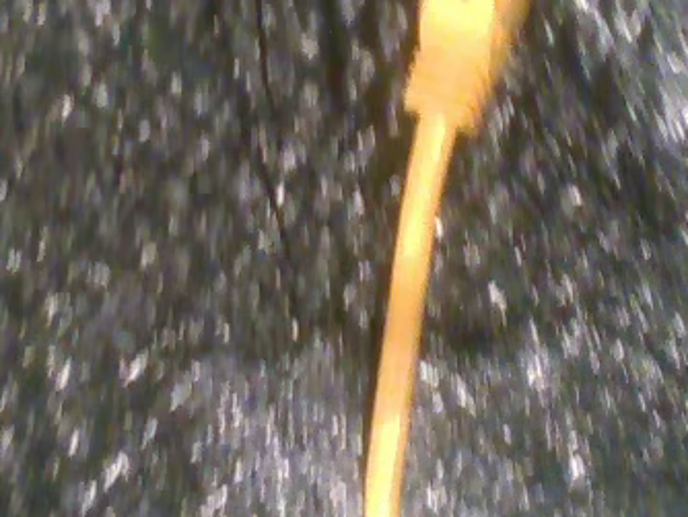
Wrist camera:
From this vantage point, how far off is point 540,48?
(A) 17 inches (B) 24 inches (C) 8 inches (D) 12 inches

C

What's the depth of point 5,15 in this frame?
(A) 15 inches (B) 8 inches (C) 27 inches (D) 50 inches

B

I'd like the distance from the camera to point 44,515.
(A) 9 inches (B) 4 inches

A

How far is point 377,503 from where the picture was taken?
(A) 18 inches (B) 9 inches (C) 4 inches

B

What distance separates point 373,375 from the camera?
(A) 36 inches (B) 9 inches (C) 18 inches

B

